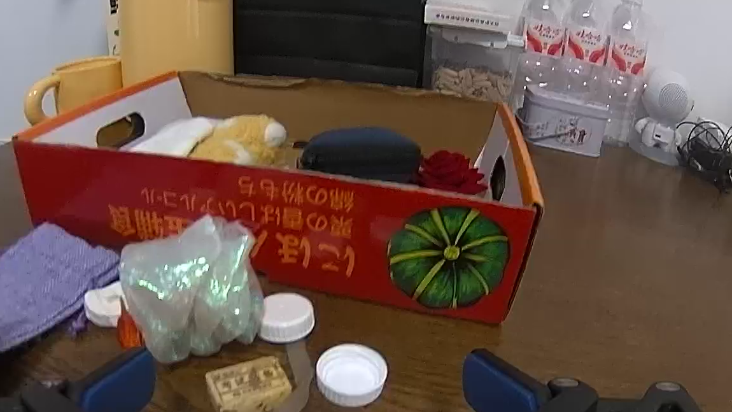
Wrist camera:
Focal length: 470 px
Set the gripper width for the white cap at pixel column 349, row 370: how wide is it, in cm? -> approximately 3.0 cm
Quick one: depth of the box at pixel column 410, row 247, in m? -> approximately 0.223 m
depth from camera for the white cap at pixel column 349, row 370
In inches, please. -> approximately 7.7 in
